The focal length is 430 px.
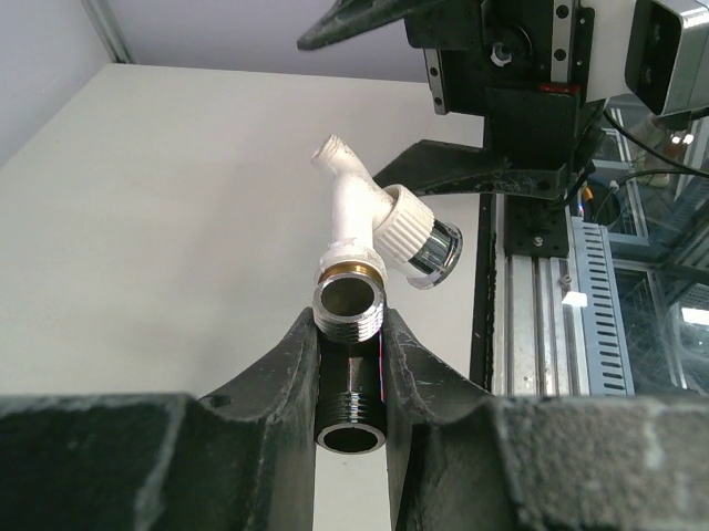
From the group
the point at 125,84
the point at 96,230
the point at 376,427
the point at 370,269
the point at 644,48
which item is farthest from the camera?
the point at 125,84

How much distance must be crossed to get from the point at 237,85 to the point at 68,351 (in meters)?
0.510

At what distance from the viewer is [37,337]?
1.516 ft

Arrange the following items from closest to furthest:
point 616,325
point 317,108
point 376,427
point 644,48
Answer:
point 376,427 < point 644,48 < point 616,325 < point 317,108

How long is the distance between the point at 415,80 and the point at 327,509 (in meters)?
0.692

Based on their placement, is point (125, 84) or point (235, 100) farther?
point (125, 84)

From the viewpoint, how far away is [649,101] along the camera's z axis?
195 millimetres

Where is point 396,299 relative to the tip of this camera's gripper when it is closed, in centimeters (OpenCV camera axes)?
(4.4, 1.7, 32.3)

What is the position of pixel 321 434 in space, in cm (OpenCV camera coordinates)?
(-1.0, 4.6, 11.6)

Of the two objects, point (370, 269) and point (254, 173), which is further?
point (254, 173)

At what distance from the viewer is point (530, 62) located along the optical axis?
8.99 inches

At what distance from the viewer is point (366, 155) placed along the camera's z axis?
2.027 feet

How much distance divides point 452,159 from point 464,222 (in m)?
0.278

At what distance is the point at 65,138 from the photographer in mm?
679

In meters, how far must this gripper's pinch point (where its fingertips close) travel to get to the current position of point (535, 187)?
0.163

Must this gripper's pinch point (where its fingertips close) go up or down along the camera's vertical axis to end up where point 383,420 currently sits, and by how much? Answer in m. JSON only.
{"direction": "down", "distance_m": 0.025}

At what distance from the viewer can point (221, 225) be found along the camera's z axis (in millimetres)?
550

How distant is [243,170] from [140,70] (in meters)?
0.382

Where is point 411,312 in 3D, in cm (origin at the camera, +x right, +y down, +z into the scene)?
(5.7, 4.9, 46.2)

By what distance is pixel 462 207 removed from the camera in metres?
0.552

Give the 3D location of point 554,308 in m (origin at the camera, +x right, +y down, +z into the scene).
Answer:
(0.209, 0.044, 0.456)

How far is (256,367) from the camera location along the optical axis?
94mm

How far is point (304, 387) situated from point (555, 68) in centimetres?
21.3

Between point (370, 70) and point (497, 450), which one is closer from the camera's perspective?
point (497, 450)

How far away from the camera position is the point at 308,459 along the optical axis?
0.101 m

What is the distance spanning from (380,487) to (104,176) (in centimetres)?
56.1

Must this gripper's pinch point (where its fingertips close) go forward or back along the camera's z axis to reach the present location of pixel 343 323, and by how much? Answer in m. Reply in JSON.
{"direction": "back", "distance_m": 0.023}
